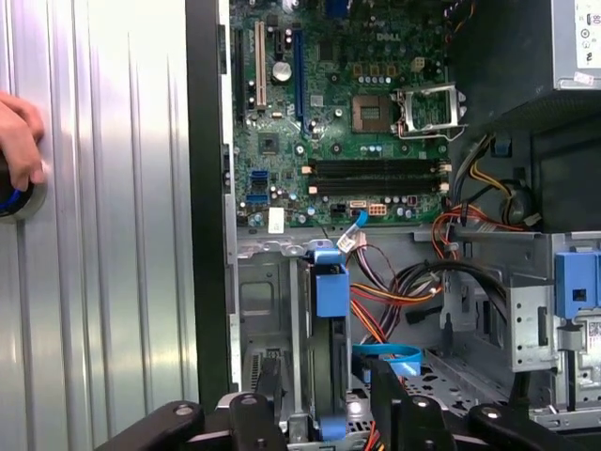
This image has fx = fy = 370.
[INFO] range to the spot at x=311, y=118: 15.4in
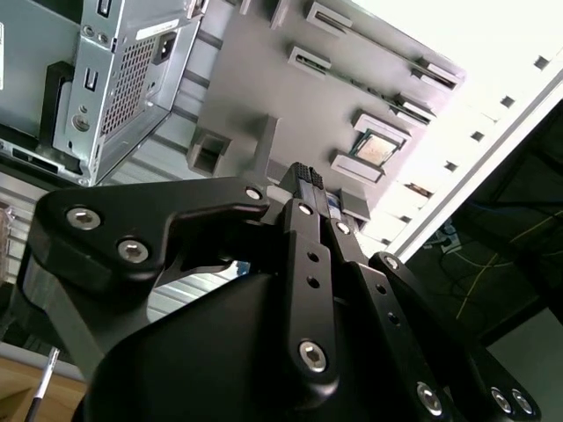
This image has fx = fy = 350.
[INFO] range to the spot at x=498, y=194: 48.8in
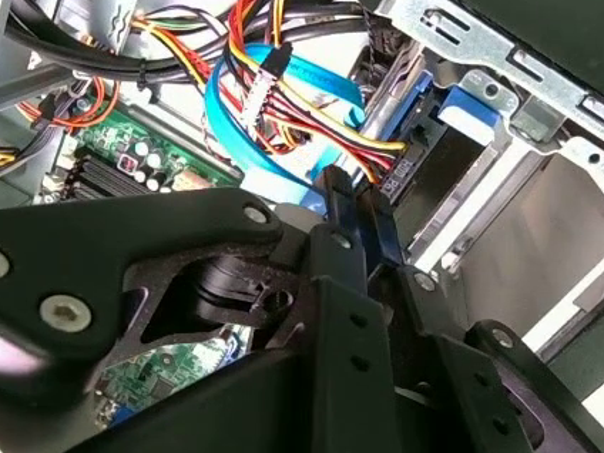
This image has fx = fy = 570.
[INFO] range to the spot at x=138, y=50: 11.5in
